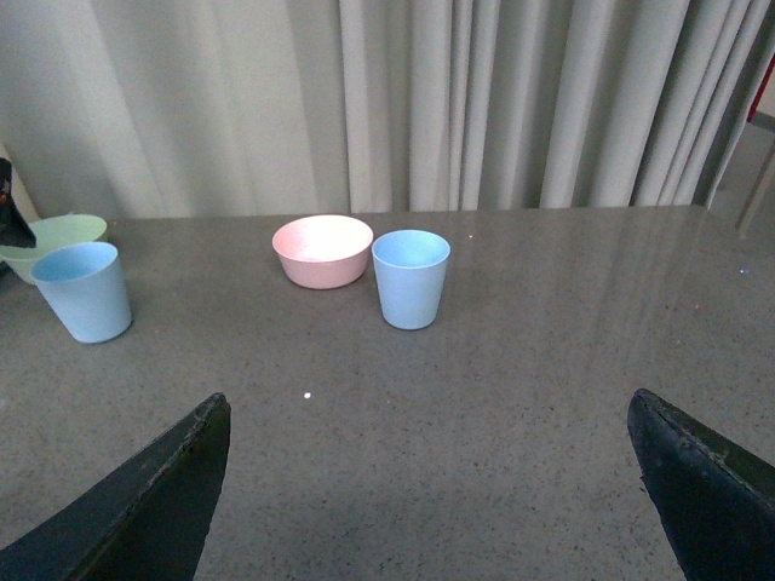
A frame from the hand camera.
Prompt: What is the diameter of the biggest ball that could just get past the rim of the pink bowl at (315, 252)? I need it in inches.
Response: Around 4.7 inches.

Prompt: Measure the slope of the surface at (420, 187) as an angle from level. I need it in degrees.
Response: Around 85 degrees.

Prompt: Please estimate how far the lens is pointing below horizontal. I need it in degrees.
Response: Around 32 degrees.

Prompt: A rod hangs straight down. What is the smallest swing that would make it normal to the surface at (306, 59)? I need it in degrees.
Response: Around 85 degrees.

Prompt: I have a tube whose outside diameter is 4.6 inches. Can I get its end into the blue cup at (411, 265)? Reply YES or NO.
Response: NO.

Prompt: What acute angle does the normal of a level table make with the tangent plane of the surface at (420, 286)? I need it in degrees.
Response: Around 9 degrees.

